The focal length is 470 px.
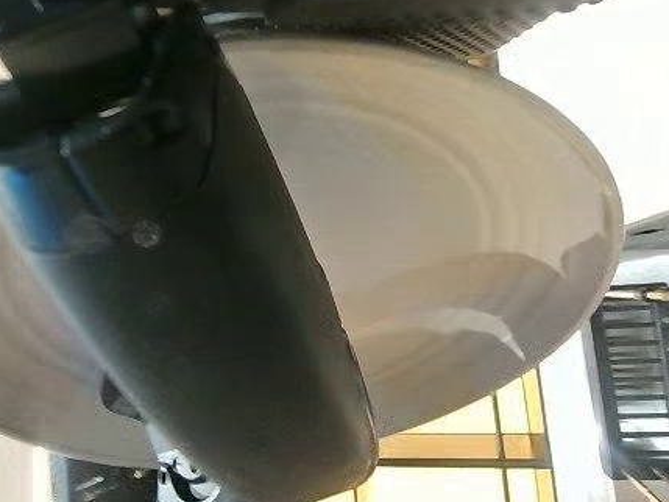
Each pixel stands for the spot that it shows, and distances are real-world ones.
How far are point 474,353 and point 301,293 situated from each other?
13.6 cm

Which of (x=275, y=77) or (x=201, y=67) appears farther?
(x=275, y=77)

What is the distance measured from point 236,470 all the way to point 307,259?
0.127 feet

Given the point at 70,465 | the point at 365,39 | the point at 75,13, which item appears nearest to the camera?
the point at 75,13

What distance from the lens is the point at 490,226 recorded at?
144mm

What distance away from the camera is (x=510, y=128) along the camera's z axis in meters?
0.107

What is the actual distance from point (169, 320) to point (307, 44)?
0.047 metres

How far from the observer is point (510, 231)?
14.5cm

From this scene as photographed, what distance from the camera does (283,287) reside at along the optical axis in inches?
2.50

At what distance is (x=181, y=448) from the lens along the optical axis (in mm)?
75

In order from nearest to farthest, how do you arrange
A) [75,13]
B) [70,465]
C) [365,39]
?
[75,13], [365,39], [70,465]

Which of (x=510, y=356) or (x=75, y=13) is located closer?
(x=75, y=13)

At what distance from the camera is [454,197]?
13.3 centimetres

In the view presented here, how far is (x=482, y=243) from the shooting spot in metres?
0.150

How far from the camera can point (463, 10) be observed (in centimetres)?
6.2

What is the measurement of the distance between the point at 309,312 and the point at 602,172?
91 millimetres

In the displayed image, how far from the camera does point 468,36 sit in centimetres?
7.1

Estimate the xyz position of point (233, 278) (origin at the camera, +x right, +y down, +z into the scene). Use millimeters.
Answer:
(-13, 3, 59)

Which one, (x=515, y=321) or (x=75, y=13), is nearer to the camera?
(x=75, y=13)

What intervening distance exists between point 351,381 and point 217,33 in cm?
6.0

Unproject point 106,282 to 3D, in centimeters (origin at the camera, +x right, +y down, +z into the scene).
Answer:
(-2.8, 0.4, 5.7)

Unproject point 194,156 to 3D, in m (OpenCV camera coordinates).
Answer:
(-0.016, -0.010, 0.052)

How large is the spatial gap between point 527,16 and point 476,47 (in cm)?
1.5
